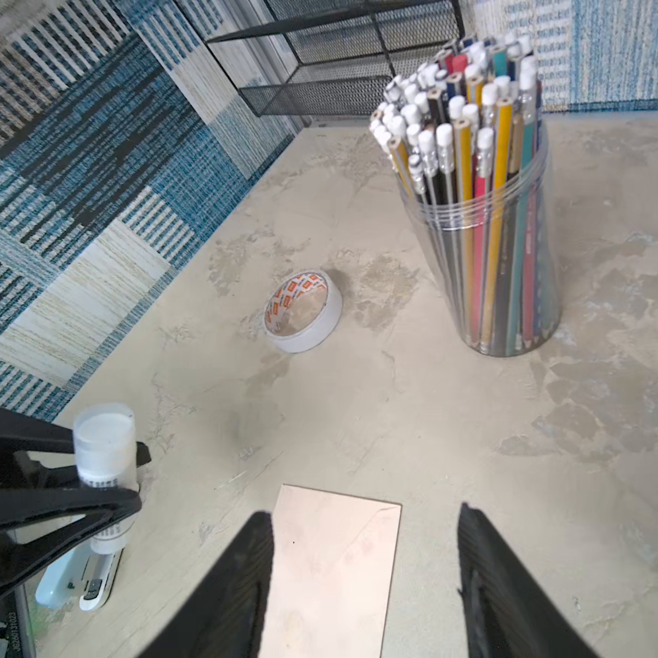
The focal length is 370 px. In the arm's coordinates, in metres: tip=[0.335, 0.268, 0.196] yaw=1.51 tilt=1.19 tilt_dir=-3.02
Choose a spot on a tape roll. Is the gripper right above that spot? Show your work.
Tape roll: at (304, 284)
Spot straight below the gripper: (486, 596)
Offset right in the image ≈ -0.148 m
Offset up in the image ≈ 0.289 m
Image right, in the arm's axes = (cos(yaw), sin(yaw)) = (cos(1.51), sin(1.51)) = (0.061, 0.998)
Image up, in the arm's axes = (-sin(yaw), cos(yaw)) = (-0.998, 0.061)
Move = offset right × image right + offset up × image up = -0.148 × (0.061, 0.998) + 0.289 × (-0.998, 0.061) = (-0.297, -0.130) m
Goal = tip + move = (0.335, 0.268) + (-0.297, -0.130) = (0.038, 0.138) m
Distance to move = √((-0.297)² + (-0.130)²) = 0.324 m
Lined up (within 0.02 m)? 0.324 ≥ 0.02, so no
